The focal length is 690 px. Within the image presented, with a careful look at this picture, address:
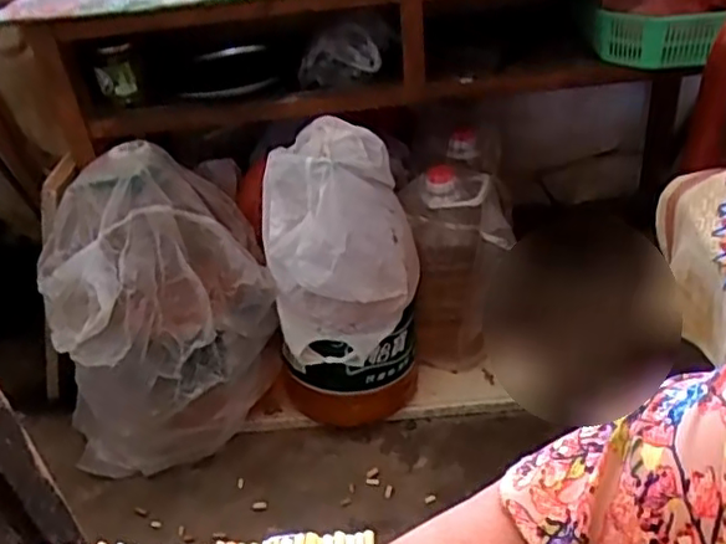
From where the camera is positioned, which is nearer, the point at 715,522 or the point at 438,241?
the point at 715,522

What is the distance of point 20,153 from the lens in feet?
5.012

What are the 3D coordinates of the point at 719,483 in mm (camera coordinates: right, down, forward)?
(114, 68, 221)

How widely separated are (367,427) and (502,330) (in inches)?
12.11

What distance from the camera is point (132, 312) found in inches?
36.41

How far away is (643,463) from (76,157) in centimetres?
103.2

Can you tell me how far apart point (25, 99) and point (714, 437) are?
1.618 metres

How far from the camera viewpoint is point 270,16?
0.978m

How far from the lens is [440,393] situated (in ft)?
3.848

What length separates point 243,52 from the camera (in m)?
1.074

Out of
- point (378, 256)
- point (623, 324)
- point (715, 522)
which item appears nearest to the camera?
point (715, 522)

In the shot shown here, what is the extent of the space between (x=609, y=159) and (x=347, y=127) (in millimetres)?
995

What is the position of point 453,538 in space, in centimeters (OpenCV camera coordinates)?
(3.5, 10.5, 27.1)

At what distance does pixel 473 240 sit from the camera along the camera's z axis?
110.5cm

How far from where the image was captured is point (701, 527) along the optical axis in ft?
0.741

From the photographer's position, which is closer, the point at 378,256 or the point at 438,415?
the point at 378,256

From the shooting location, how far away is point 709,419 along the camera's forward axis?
0.778ft

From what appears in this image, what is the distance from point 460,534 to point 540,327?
3.286 feet

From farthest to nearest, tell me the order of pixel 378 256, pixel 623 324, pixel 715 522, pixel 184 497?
pixel 623 324 > pixel 184 497 > pixel 378 256 > pixel 715 522

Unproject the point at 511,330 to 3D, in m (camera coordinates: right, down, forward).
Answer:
(0.266, 0.106, 1.238)

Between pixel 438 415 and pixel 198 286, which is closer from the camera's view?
pixel 198 286

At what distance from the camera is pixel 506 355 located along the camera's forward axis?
4.188ft

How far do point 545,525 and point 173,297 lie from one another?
0.786 meters
